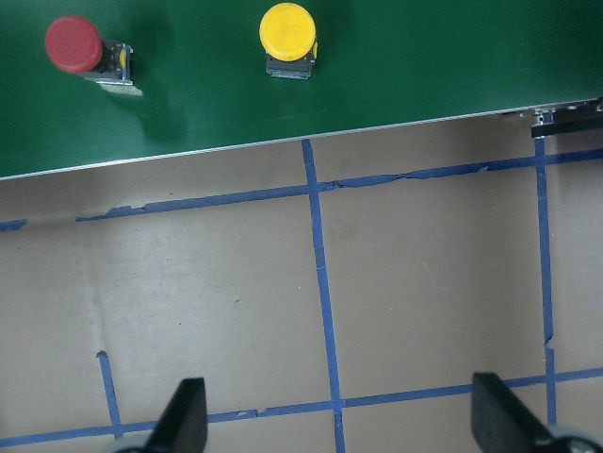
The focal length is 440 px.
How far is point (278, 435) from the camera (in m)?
0.488
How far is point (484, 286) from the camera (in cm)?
46.9
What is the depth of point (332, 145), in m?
0.448
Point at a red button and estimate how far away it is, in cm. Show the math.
Location: (73, 42)
Edge pixels: (45, 44), (102, 44)
Apparent size = 102 - 45 = 57 px
Actual size ≈ 3.8 cm
Depth = focal length * actual size / apparent size = 440 * 3.8 / 57 = 29.3 cm
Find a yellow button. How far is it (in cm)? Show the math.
Location: (287, 30)
Edge pixels: (259, 32), (315, 32)
Apparent size = 315 - 259 = 56 px
Actual size ≈ 4.1 cm
Depth = focal length * actual size / apparent size = 440 * 4.1 / 56 = 32.2 cm
